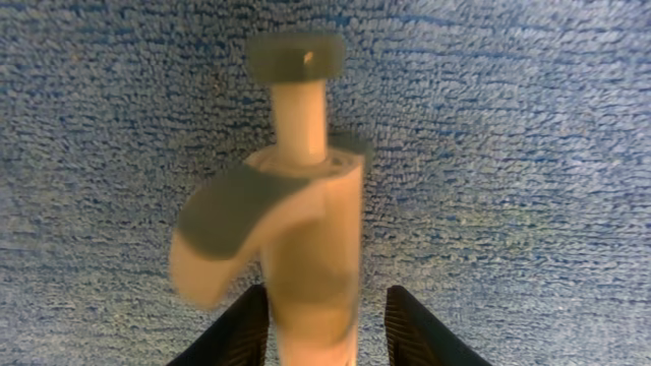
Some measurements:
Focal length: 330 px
[request] Which direction and how far sideways to align the fingertips with the grey plunger at column 296, row 56 (cm)? Digits only. Positive means right.
[reply] -0.7
[request] Which direction and how far sideways to align the fingertips with the cloth at column 529, row 153 (cm)? Digits only. Count right as positive.
[reply] 6.3
[request] Which direction and how far sideways to align the fingertips with the pipette at column 309, row 253 (cm)? Digits only. Positive means right.
[reply] -0.3
